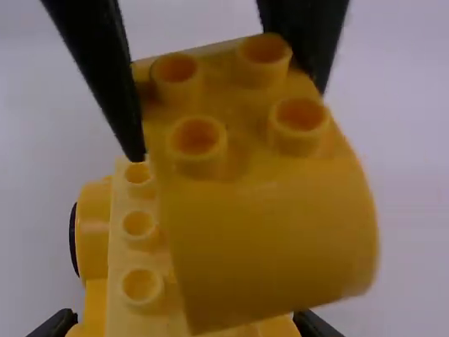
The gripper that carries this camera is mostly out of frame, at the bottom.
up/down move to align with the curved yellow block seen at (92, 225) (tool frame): up: 3.0 cm
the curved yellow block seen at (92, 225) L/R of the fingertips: left
